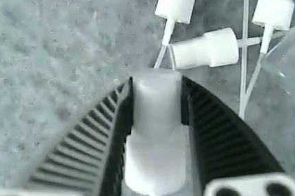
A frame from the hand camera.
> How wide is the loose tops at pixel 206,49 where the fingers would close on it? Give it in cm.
1.8 cm
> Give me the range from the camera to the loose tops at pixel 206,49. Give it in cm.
18.2 cm
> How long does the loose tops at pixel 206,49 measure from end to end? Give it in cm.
3.8 cm
